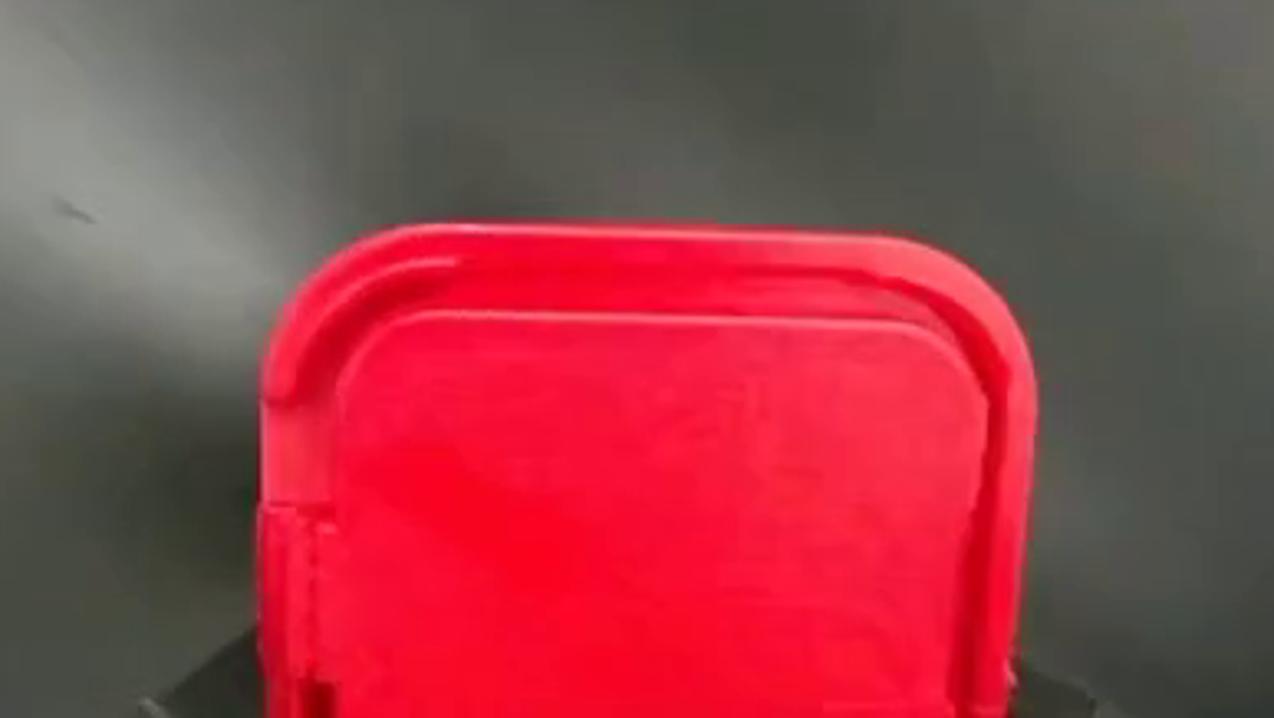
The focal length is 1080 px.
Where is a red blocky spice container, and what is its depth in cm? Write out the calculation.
Location: (650, 446)
Edges: (261, 634), (1012, 634)
Size in pixels = 1012 - 261 = 751 px
Physical size: about 4.7 cm
Distance = focal length * physical size / size in pixels = 1080 * 4.7 / 751 = 6.8 cm
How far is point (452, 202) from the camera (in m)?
0.145
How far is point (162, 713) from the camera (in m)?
0.075
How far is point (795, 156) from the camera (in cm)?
14.6
